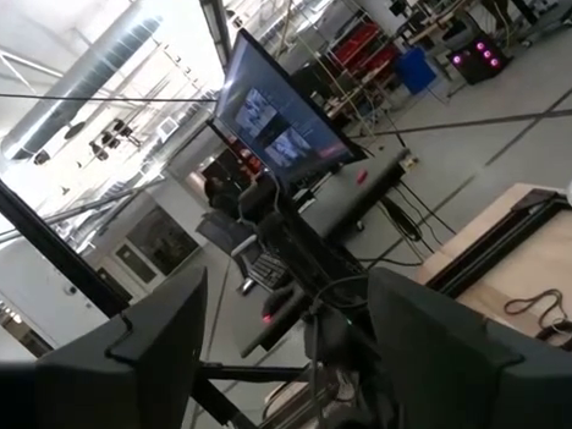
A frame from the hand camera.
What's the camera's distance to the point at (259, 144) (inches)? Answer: 58.4 inches
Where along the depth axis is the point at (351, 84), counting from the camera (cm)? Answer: 499.4 centimetres
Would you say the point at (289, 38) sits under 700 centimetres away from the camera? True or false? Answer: true
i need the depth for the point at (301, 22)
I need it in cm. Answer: 479.1 centimetres
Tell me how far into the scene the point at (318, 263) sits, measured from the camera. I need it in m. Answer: 0.569 metres
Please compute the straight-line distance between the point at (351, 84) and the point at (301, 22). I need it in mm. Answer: 963 millimetres
